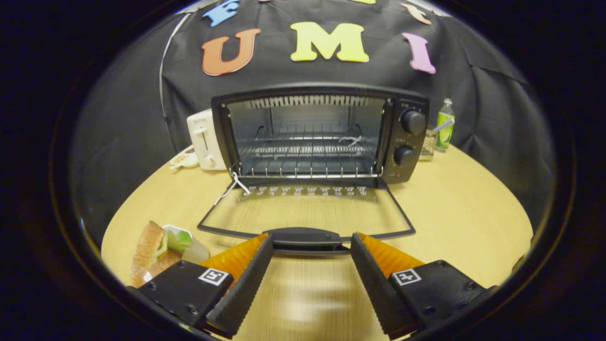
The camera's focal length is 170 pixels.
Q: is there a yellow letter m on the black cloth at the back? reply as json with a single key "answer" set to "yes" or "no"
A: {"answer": "yes"}
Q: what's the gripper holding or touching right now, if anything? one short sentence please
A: the fingers are apart with their tips right by the black door handle, but i can't tell if they're touching it.
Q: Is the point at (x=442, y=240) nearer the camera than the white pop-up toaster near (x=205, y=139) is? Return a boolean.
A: true
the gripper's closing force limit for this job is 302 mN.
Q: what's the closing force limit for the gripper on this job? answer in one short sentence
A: the closing force limit is 302 mN.
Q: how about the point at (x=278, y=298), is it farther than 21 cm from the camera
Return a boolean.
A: false
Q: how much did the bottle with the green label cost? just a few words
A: can't tell from the photo
